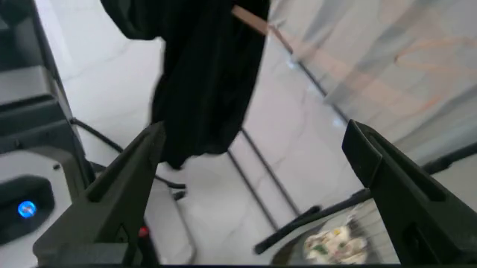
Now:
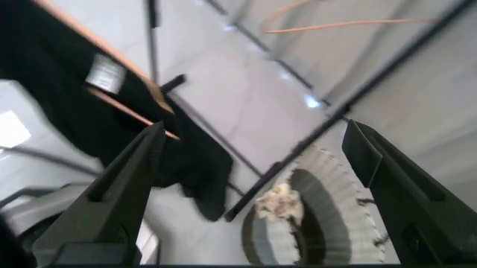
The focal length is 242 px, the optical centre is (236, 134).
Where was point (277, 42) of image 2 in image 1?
[338, 88]
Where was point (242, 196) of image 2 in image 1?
[276, 230]
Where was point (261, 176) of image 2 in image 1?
[298, 215]
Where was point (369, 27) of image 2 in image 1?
[443, 95]
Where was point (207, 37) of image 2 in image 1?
[271, 68]
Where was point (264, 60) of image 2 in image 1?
[321, 103]
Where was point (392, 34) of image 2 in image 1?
[470, 106]
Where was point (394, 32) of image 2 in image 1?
[473, 105]
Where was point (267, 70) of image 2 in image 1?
[321, 112]
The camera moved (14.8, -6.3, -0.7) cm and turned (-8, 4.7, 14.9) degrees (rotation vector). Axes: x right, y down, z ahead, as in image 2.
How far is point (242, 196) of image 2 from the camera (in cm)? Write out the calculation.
Same point in image 1: (276, 230)
Lens distortion: small
With the camera's turn undone = (276, 230) rotated by (8, -4.7, -14.9) degrees = (273, 182)
Parallax in x = 273 - 242 = 31 px
Pixels from centre = 273 - 236 = 37 px
Depth = (focal length * move right - pixels from centre * move ahead) / parallax = (242 * 14.8 - 37 * (-0.7)) / 31 = (3581.6 - (-25.9)) / 31 = 3607.5 / 31 = 116.4 cm
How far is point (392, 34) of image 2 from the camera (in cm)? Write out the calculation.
Same point in image 1: (470, 106)
Lens distortion: too large to triangulate
Depth ≈ 107.8 cm
